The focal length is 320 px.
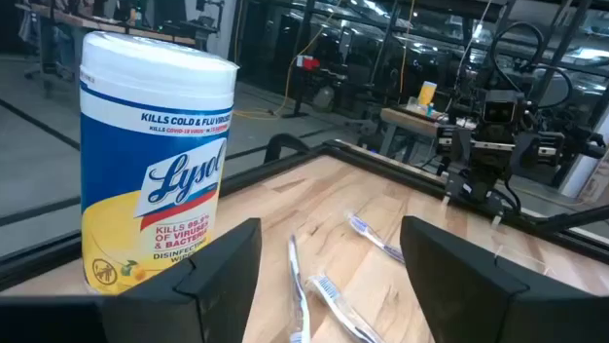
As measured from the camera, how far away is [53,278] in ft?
0.910

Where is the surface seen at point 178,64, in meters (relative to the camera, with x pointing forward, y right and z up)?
(0.200, -0.080, 0.068)

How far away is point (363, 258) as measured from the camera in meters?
0.421

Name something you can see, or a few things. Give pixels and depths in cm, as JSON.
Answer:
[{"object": "green brushes", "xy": [324, 286], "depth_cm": 33.1}]

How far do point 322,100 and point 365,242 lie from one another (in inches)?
195.63

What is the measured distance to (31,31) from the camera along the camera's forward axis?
360.4 cm

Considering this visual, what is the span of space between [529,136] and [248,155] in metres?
2.698

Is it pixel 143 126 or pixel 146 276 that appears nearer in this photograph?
pixel 143 126

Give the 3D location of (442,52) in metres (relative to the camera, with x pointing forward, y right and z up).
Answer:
(4.258, 1.873, 1.621)

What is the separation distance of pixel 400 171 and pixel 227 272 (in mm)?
763

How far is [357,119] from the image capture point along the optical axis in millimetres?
5160

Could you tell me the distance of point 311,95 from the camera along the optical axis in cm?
531.3

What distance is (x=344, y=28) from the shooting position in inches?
180.29

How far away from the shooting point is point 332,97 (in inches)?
205.62

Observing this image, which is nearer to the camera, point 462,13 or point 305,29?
point 462,13

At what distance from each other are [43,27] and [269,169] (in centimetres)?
357.5

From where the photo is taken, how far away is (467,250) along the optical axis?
0.255 feet
